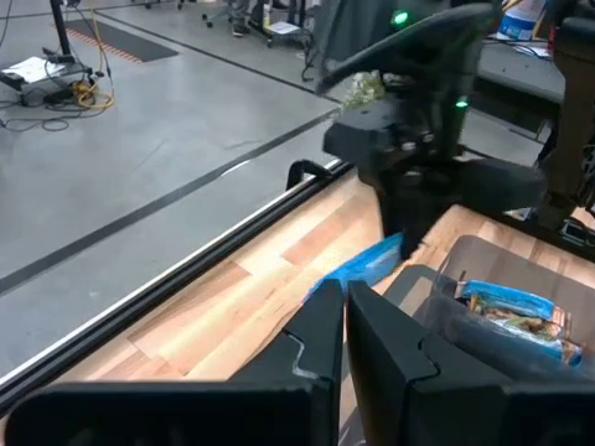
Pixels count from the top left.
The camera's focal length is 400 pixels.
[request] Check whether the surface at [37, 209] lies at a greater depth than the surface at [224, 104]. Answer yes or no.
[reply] no
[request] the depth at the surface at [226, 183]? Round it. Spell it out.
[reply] two hundred twenty-four centimetres
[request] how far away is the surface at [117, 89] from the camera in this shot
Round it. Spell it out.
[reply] three hundred eight centimetres
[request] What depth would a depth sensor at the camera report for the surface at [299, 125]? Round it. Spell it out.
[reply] two hundred eighty-nine centimetres
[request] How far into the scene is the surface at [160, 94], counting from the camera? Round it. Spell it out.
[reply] three hundred nine centimetres
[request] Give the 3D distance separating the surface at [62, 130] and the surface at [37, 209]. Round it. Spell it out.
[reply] eighty-three centimetres
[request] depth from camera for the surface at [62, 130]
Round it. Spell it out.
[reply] two hundred fifty-four centimetres
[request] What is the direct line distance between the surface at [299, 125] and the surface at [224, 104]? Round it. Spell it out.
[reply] sixty-two centimetres
